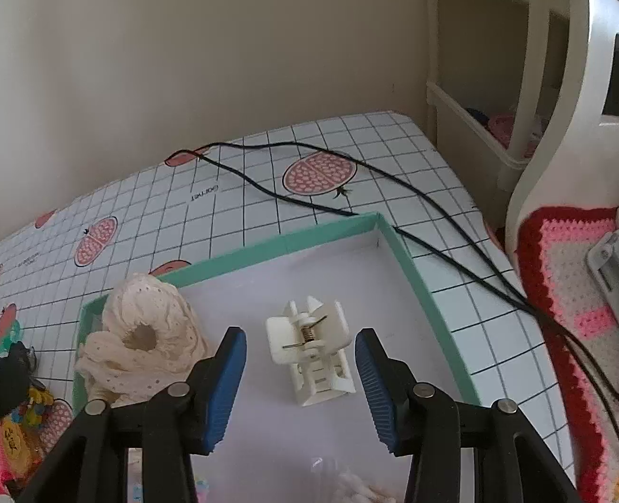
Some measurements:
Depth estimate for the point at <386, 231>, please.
Approx. 17.5 cm.
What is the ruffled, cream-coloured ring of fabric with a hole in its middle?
A hair scrunchie
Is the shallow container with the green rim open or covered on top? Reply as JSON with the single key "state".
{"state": "open"}
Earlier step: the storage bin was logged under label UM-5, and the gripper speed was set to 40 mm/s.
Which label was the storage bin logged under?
UM-5
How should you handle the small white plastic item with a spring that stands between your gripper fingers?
Grip gently from both sides
